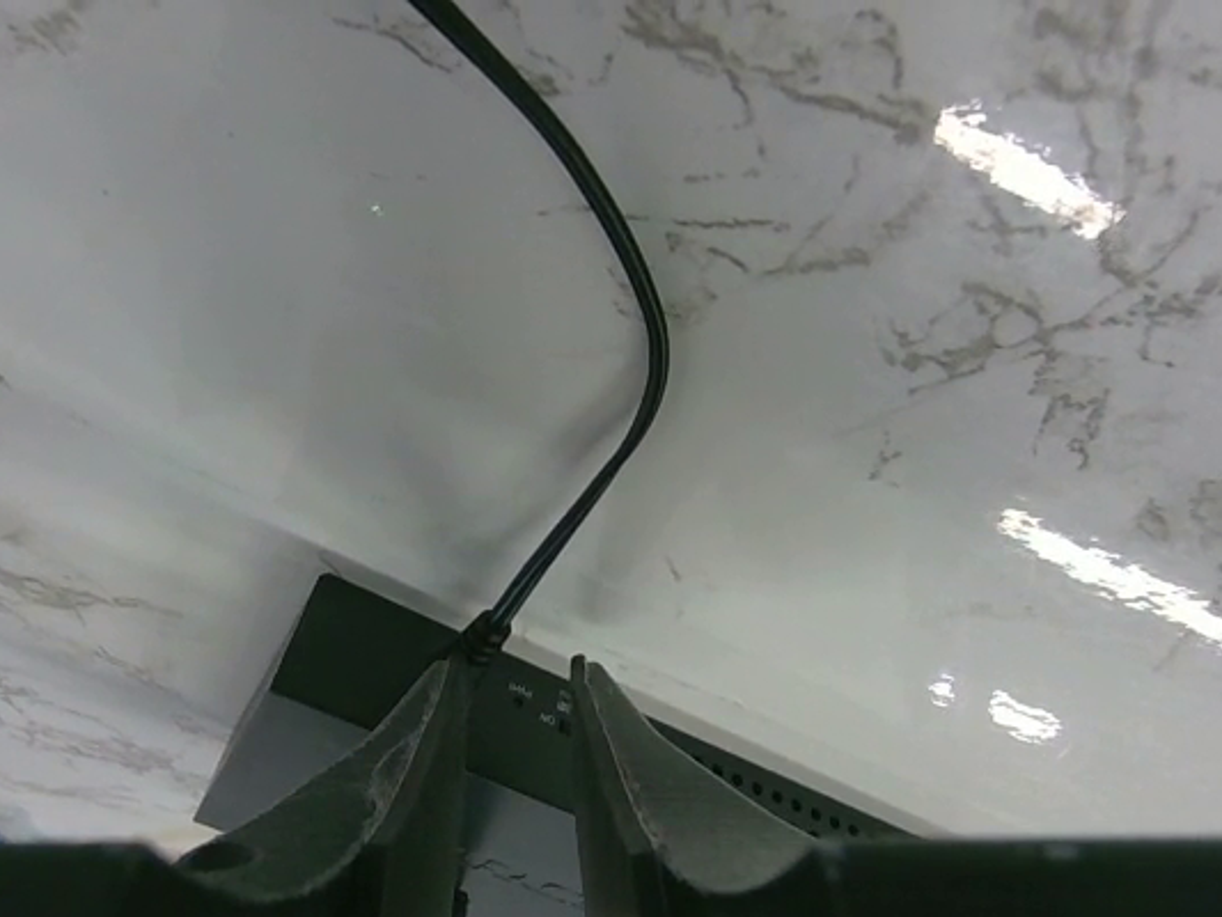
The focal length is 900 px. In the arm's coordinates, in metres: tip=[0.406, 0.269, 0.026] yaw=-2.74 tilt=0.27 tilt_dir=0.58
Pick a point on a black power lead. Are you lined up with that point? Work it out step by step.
Black power lead: at (487, 636)
Spot straight below the gripper: (535, 606)
Error right in the image ≈ -0.008 m
Error up in the image ≈ -0.005 m
Image right, in the arm's axes = (cos(yaw), sin(yaw)) = (cos(-2.74), sin(-2.74)) = (-0.920, -0.391)
Image up, in the arm's axes = (-sin(yaw), cos(yaw)) = (0.391, -0.920)
Move = error right × image right + error up × image up = -0.008 × (-0.920, -0.391) + (-0.005) × (0.391, -0.920) = (0.005, 0.008) m
Target = tip + move = (0.406, 0.269) + (0.005, 0.008) = (0.411, 0.277) m
Distance to move = √(0.005² + 0.008²) = 0.009 m
Lined up (within 0.02 m)? 0.009 < 0.02, so yes
